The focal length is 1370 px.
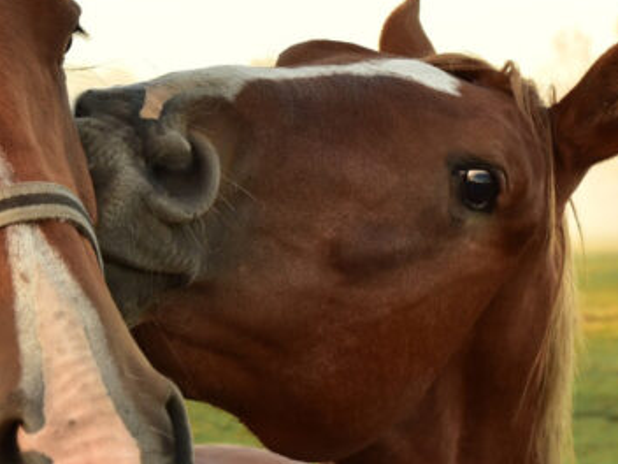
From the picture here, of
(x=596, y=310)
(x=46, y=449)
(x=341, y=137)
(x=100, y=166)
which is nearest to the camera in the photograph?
(x=46, y=449)

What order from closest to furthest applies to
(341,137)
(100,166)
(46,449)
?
(46,449) < (100,166) < (341,137)

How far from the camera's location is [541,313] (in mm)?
2973

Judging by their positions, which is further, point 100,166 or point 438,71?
point 438,71

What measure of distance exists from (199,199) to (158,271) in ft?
0.49

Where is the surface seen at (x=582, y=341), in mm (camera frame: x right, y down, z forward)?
(610, 244, 3135)

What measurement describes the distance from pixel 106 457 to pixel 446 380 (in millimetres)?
1418

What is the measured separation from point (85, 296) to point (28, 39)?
438 millimetres

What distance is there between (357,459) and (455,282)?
1.35ft

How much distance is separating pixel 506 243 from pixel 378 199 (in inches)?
12.3

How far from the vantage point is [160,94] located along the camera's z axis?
2534 millimetres

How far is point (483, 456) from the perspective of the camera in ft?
9.57

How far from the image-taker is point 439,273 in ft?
9.07

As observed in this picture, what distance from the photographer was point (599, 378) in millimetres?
18108

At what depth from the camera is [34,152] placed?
1771 millimetres

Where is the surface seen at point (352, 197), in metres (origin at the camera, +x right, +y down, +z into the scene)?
(0.08, -0.07, 2.71)

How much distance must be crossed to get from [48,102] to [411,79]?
46.1 inches

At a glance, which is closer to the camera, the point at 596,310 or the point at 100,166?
the point at 100,166

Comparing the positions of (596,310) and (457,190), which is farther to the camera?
(596,310)

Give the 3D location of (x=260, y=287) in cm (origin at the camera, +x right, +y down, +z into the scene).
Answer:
(-9, 10, 261)

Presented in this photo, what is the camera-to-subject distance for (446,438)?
9.37 feet

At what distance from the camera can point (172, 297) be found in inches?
98.2

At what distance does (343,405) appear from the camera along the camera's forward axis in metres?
2.65
